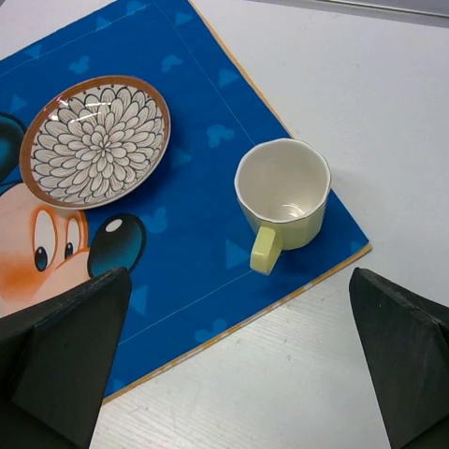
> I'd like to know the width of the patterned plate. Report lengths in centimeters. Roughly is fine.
roughly 20 centimeters
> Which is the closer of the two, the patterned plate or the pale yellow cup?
the pale yellow cup
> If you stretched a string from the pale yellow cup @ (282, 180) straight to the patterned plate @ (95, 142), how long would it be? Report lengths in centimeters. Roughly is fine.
roughly 28 centimeters
